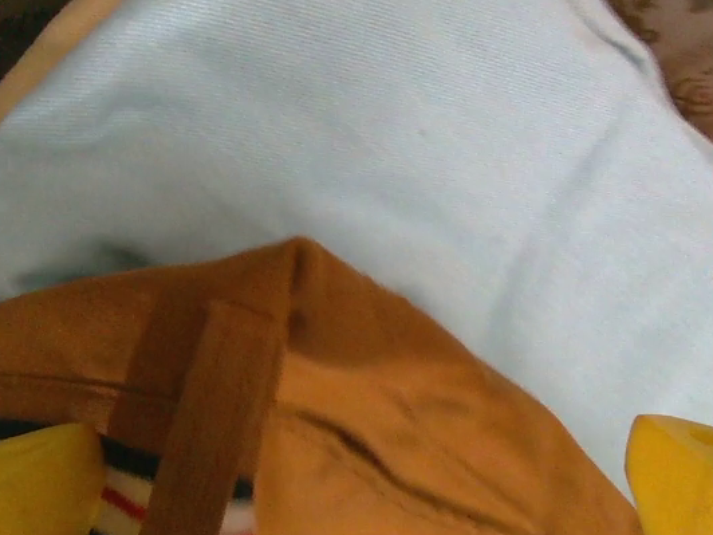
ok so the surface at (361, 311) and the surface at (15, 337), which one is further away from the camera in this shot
The surface at (361, 311) is further away.
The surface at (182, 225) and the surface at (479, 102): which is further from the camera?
The farther one is the surface at (479, 102).
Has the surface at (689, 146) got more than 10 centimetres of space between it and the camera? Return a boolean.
True
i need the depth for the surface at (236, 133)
Its depth is about 15.5 centimetres.
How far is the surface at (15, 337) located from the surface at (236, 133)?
I get 8.1 centimetres.
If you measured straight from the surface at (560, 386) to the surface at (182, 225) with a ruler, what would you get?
Estimated: 17.0 centimetres.
